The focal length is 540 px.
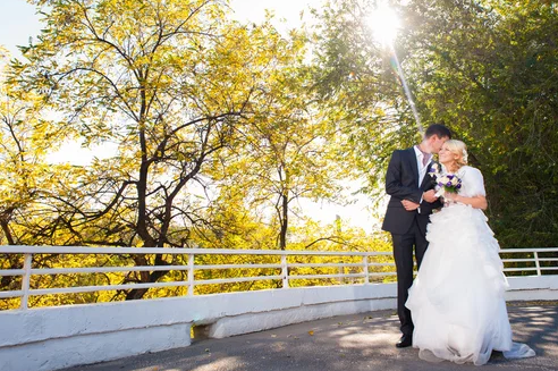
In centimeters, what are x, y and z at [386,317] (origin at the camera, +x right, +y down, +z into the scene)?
(195, 240, 984)

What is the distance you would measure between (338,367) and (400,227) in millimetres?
1837

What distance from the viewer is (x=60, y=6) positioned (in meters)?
14.9

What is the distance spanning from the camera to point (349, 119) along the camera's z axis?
19904 mm

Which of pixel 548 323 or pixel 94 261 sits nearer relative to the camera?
pixel 548 323

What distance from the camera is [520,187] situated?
19.7 meters

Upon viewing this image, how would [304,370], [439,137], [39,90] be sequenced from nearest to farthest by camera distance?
1. [304,370]
2. [439,137]
3. [39,90]

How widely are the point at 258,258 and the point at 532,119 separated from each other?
50.2 ft

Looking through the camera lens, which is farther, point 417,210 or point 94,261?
point 94,261

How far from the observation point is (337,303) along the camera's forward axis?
1044cm

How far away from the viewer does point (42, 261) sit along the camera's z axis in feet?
49.9

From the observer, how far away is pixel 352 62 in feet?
59.7

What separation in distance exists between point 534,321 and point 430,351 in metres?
4.01

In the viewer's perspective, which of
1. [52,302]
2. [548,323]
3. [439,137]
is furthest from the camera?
[52,302]

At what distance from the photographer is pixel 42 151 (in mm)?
16021

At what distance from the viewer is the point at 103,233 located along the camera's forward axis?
16.7 meters

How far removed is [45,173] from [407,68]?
12254 mm

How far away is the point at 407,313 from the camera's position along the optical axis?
5.99 metres

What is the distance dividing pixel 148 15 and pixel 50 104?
13.6 ft

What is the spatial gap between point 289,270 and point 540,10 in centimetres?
2201

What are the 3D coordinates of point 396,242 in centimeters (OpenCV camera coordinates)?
(134, 65, 615)

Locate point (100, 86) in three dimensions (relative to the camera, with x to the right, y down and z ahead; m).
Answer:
(-5.21, -2.88, 15.65)

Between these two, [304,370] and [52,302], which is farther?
[52,302]
